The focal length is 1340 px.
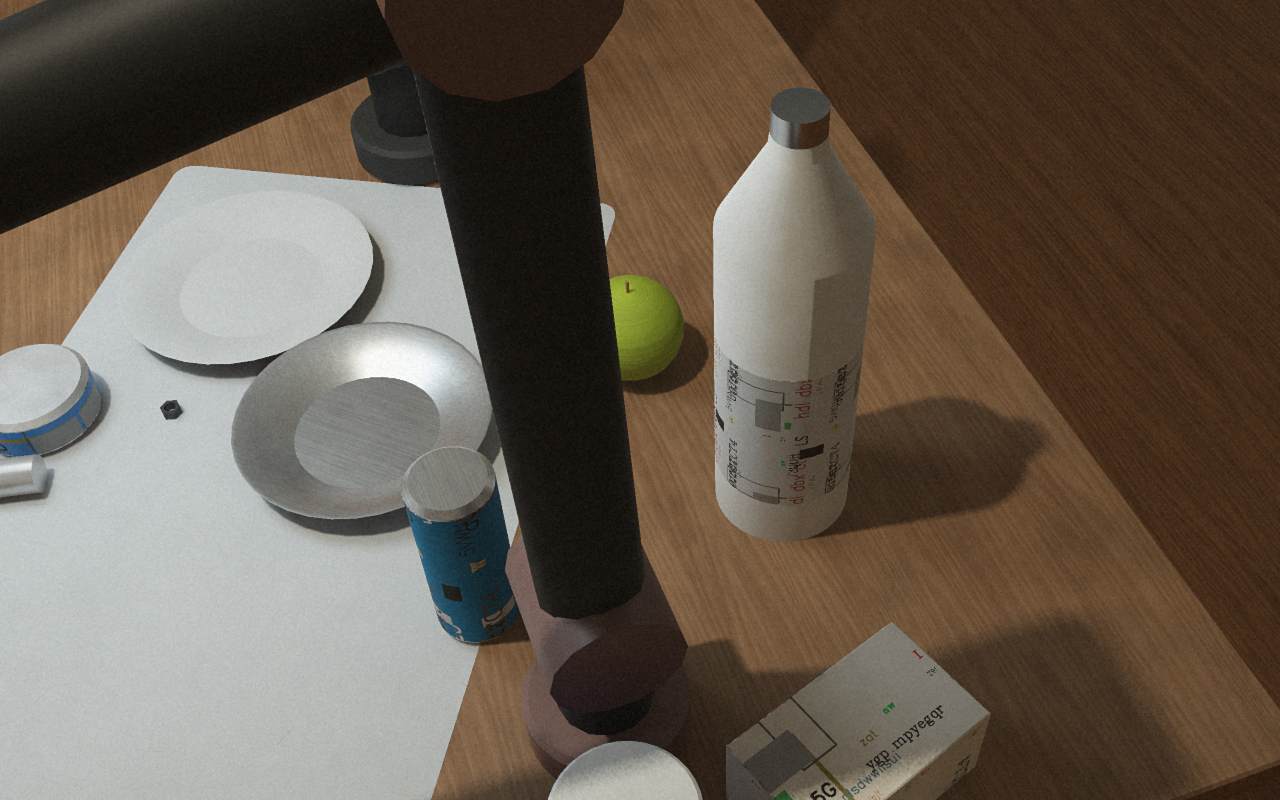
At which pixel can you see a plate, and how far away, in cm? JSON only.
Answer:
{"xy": [356, 417], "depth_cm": 95.6}

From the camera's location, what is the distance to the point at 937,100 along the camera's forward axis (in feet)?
8.02

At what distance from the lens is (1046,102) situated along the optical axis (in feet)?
7.96

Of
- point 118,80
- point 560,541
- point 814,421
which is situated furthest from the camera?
point 814,421

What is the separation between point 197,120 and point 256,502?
553 millimetres

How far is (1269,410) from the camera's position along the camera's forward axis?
6.311 ft

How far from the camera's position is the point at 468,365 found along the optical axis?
0.96 meters

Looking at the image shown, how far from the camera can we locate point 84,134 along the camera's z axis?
1.278 feet

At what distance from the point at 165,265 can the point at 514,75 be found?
2.423 ft

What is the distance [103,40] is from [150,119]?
0.97 inches

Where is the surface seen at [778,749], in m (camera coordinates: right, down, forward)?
(0.073, 0.184, 0.707)

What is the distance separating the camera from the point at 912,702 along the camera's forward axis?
721mm

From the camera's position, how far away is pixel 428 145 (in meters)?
1.11

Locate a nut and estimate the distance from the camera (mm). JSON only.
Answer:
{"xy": [170, 406], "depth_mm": 973}

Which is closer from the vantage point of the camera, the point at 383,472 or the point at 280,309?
the point at 383,472

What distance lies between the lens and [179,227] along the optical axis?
1084 millimetres

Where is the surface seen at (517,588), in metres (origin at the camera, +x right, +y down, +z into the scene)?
(-0.064, 0.098, 0.700)

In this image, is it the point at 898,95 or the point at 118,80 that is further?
the point at 898,95

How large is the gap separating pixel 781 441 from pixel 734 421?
0.102ft
